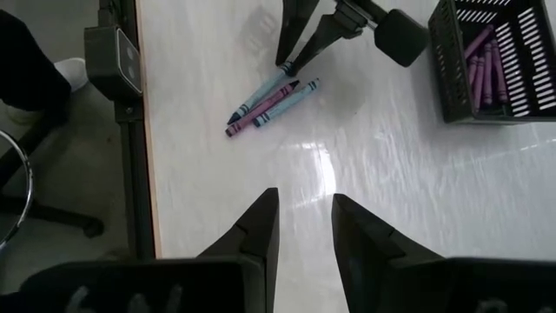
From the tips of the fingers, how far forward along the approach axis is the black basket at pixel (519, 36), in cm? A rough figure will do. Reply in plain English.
Counting only the direction the gripper points, the black basket at pixel (519, 36) is ahead of the jaw tips by 25cm.
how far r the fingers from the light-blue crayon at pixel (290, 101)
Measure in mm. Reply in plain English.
Measured from the fingertips, the light-blue crayon at pixel (290, 101) is 188mm away.
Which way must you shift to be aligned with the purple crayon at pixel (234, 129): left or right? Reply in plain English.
The lateral correction needed for the purple crayon at pixel (234, 129) is to the left.
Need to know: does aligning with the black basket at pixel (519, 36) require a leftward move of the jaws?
No
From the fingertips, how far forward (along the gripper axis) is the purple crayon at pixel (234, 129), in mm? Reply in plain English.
In the pointing direction, the distance still to close between the jaws and the purple crayon at pixel (234, 129) is 165mm.
